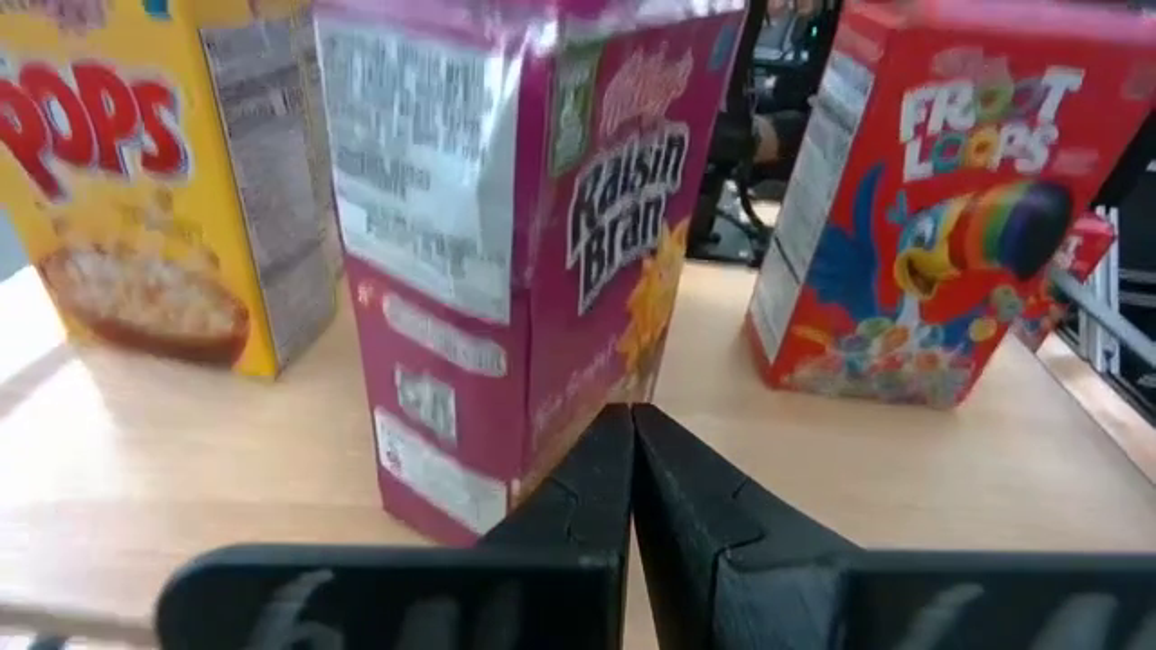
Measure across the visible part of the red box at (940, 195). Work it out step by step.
True size ≈ 8.0 cm
Edges: (800, 151), (1064, 234)
Apparent size = sqrt((1064 - 800)^2 + (234 - 151)^2) = 277 px
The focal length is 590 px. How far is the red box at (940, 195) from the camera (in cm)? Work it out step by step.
Depth = focal length * true size / apparent size = 590 * 8.0 / 277 = 17.0 cm
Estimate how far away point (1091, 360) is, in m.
0.53
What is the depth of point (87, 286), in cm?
17.5
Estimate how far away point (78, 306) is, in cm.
18.0
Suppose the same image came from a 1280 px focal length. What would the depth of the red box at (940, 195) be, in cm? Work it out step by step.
Depth = focal length * true size / apparent size = 1280 * 8.0 / 277 = 37.0 cm
